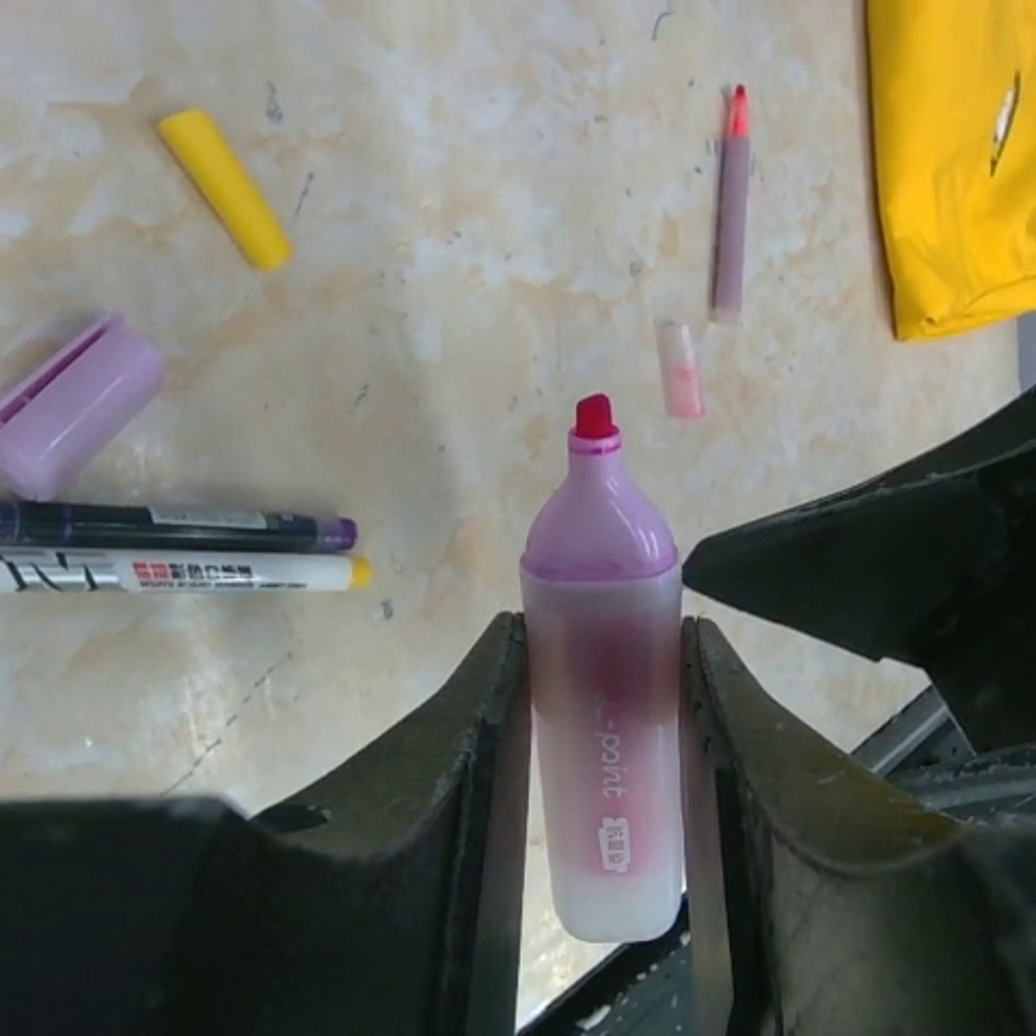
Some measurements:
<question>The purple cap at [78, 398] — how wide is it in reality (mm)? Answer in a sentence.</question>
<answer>The true width of the purple cap at [78, 398] is 21 millimeters.</answer>
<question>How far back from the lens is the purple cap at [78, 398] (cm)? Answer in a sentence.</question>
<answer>In this image, the depth of the purple cap at [78, 398] is roughly 19.9 centimeters.</answer>
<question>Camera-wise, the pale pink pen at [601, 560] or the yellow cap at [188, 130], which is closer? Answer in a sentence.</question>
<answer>Looking at the pale pink pen at [601, 560] and the yellow cap at [188, 130], the camera sits closer to the pale pink pen.</answer>
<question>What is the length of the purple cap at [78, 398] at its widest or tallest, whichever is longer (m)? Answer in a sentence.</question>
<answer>In real life, the purple cap at [78, 398] is about 0.040 meters long.</answer>
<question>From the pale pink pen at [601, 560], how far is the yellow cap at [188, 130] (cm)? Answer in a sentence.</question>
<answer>The actual distance between the pale pink pen at [601, 560] and the yellow cap at [188, 130] is close to 17.1 centimeters.</answer>
